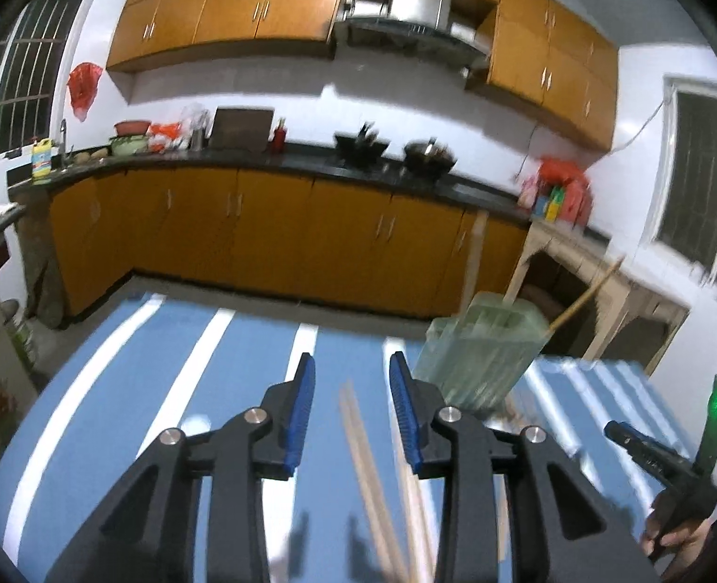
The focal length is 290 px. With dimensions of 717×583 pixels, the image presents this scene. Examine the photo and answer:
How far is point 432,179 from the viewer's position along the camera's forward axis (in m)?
1.54

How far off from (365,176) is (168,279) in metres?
1.35

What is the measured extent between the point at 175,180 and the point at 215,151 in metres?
0.37

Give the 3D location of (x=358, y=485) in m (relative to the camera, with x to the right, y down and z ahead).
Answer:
(0.001, 0.188, 0.234)

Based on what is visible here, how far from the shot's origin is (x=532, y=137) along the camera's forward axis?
1.64 m

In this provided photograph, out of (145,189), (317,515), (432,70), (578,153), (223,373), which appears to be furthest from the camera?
(578,153)

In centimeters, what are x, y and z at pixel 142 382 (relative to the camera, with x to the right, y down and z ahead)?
(-26.0, 11.1, 26.4)

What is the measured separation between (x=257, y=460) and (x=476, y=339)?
0.23 m

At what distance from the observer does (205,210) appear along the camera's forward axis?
51.92 inches

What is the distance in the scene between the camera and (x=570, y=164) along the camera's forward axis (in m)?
1.62

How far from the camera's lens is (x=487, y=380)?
0.29m

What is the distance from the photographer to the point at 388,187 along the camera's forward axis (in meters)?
1.31

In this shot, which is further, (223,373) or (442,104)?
(442,104)

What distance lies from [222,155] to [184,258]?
24.58 inches

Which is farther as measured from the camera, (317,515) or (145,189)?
(145,189)

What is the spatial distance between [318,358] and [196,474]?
32.6 cm

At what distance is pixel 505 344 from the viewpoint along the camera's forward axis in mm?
262

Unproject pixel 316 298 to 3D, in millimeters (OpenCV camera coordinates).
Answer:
(-232, 41, 1606)

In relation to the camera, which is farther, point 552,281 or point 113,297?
point 552,281

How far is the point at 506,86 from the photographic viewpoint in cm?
119.1

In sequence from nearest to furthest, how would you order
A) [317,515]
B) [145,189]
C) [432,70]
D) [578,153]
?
[317,515] < [145,189] < [432,70] < [578,153]

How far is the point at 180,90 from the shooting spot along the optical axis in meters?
1.41

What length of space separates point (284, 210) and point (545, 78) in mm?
1794
